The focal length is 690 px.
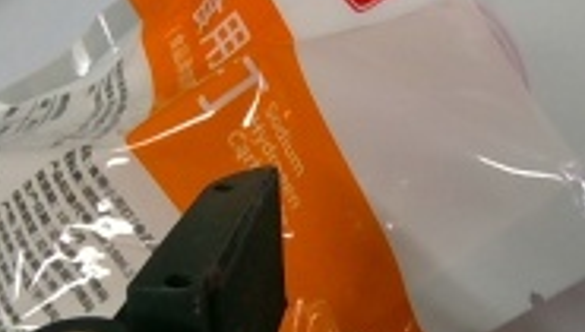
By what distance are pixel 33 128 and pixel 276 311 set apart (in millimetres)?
100

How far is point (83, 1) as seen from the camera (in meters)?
0.23

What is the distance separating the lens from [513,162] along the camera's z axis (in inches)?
3.64

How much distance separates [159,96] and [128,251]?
0.05 meters

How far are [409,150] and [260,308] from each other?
3.5 centimetres

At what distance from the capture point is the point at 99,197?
0.14 metres

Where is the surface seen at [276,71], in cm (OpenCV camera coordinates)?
(-0.2, -1.7, 12.7)

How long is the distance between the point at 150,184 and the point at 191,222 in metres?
0.05

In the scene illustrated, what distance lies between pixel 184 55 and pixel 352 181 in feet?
0.26

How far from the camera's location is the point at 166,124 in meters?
0.14

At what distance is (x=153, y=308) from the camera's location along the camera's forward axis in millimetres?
69

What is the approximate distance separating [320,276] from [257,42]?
0.07 m

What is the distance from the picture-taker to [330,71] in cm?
11.9

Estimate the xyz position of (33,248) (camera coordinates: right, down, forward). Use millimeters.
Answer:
(-50, 16, 143)

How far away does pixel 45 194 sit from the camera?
14.3 cm

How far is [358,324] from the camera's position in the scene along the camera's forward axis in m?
0.11

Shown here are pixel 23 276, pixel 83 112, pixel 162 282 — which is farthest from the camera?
pixel 83 112

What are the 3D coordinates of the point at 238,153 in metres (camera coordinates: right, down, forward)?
(-0.009, -0.002, 0.129)

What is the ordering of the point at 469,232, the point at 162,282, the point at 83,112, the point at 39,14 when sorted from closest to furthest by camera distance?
the point at 162,282 → the point at 469,232 → the point at 83,112 → the point at 39,14

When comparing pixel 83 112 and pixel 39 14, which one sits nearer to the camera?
pixel 83 112

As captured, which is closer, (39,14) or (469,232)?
(469,232)

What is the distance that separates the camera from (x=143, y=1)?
0.20m
